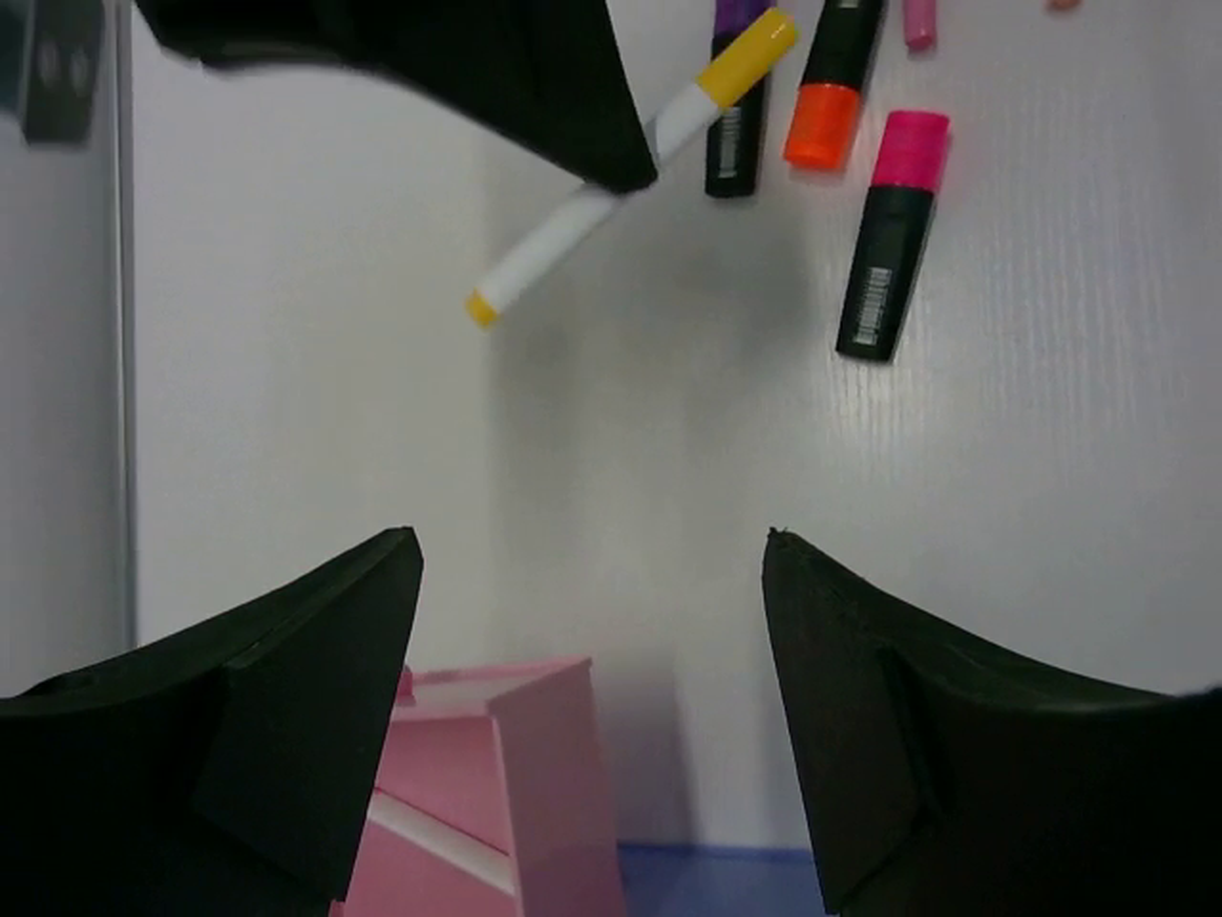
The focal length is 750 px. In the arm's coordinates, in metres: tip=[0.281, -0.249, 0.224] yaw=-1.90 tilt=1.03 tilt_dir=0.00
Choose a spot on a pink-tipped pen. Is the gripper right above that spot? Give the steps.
Pink-tipped pen: at (923, 42)
Where the gripper would land: (825, 528)
Error right in the image ≈ 0.052 m
Error up in the image ≈ 0.210 m
Image right, in the arm's axes = (cos(yaw), sin(yaw)) = (cos(-1.90), sin(-1.90)) = (-0.323, -0.946)
Image up, in the arm's axes = (-sin(yaw), cos(yaw)) = (0.946, -0.323)
Move = error right · image right + error up · image up = 0.052 · (-0.323, -0.946) + 0.210 · (0.946, -0.323) = (0.182, -0.117) m
Target = tip + move = (0.281, -0.249) + (0.182, -0.117) = (0.463, -0.366) m
Distance to move = √(0.182² + (-0.117)²) = 0.216 m
Lined up (within 0.02 m)? 0.216 ≥ 0.02, so no
